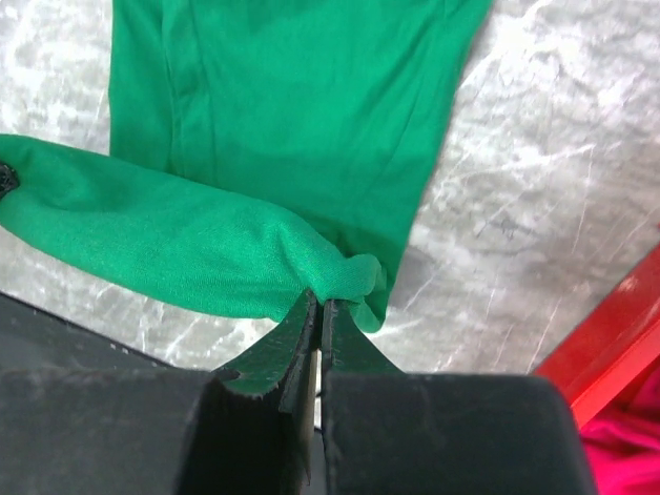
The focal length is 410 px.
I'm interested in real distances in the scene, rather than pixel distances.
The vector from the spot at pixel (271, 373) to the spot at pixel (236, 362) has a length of 0.5 inches.
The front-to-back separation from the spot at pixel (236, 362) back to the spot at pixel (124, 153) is 8.1 inches.
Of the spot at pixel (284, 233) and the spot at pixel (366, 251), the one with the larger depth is the spot at pixel (366, 251).
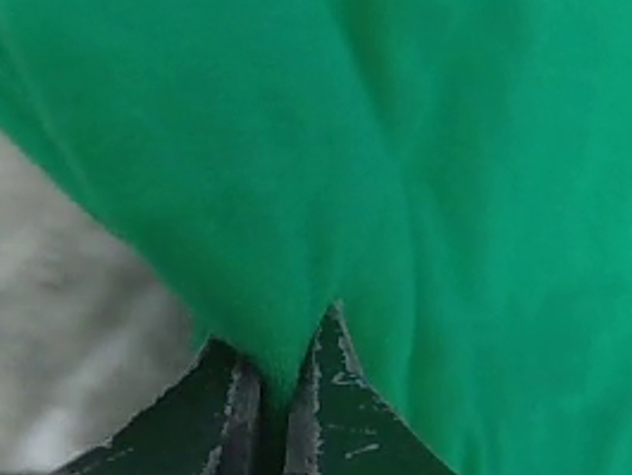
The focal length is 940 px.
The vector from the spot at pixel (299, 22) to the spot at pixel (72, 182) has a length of 2.2 inches.
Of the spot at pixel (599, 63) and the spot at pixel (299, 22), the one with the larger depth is the spot at pixel (599, 63).
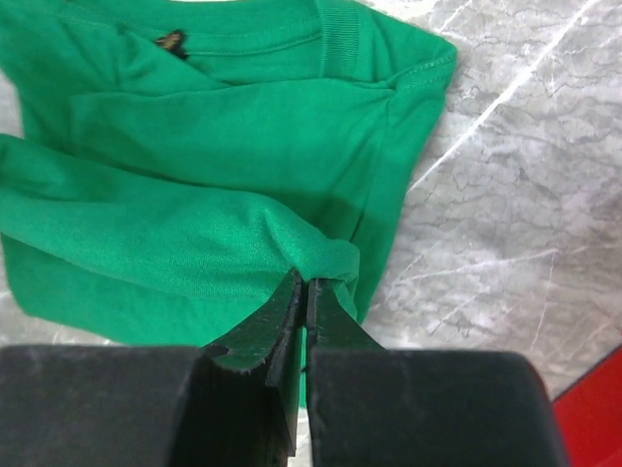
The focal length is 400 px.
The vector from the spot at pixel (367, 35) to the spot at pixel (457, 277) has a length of 5.6 inches.
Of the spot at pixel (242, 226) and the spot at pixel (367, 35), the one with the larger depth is the spot at pixel (367, 35).
